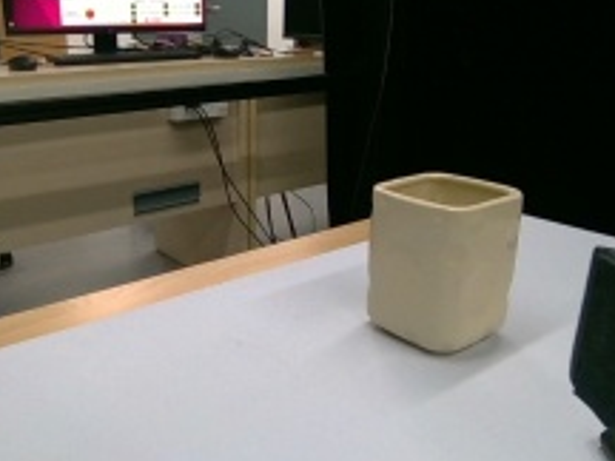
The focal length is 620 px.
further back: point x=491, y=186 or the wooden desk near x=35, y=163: the wooden desk near x=35, y=163
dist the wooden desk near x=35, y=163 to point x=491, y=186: 48.9in
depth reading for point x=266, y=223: 78.0in
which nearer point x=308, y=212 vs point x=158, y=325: point x=158, y=325
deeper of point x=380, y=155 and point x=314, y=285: point x=380, y=155
